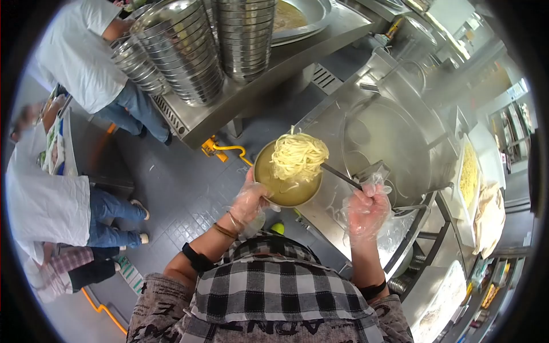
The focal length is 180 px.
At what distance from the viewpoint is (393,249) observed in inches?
22.24

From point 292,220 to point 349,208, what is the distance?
107.6cm

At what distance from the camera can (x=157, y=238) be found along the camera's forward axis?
3.573 feet

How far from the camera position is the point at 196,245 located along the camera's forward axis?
12.22 inches

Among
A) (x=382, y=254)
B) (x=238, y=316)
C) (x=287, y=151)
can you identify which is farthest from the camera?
(x=382, y=254)

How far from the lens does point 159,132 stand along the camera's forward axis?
1.12 metres

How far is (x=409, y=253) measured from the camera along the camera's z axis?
3.400 feet

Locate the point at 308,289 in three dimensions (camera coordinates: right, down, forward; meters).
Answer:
(0.047, 0.162, 0.201)

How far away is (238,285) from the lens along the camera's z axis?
0.607ft

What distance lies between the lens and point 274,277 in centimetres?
21.3

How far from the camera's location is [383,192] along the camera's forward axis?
0.27 meters

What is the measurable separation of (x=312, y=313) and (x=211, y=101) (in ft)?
1.84

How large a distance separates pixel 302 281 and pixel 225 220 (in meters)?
0.20

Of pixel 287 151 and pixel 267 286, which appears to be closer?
pixel 267 286

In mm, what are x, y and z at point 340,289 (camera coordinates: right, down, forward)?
(95, 168, 199)

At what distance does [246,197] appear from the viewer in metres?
0.35

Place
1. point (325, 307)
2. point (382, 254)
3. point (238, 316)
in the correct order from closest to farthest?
1. point (238, 316)
2. point (325, 307)
3. point (382, 254)

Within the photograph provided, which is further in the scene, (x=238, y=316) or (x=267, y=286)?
(x=267, y=286)

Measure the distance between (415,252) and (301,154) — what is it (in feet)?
6.49

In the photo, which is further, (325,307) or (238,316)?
(325,307)

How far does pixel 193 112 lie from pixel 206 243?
0.43 meters

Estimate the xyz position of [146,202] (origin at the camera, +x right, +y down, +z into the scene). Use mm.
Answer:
(-1065, 251, 1170)

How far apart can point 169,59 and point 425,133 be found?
1.01 metres
